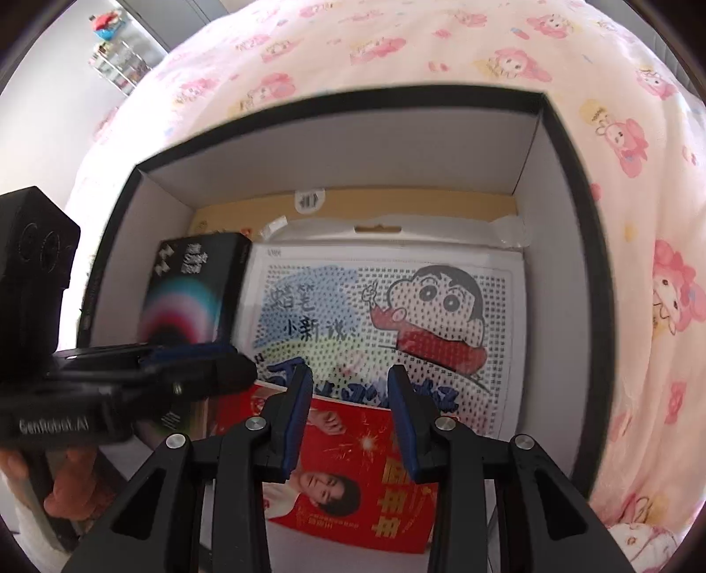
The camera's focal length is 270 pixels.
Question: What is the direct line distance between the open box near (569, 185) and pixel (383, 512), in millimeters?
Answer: 175

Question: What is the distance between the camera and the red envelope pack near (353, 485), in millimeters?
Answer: 117

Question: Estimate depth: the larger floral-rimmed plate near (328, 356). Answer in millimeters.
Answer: larger floral-rimmed plate not found

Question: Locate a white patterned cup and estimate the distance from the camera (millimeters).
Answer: white patterned cup not visible

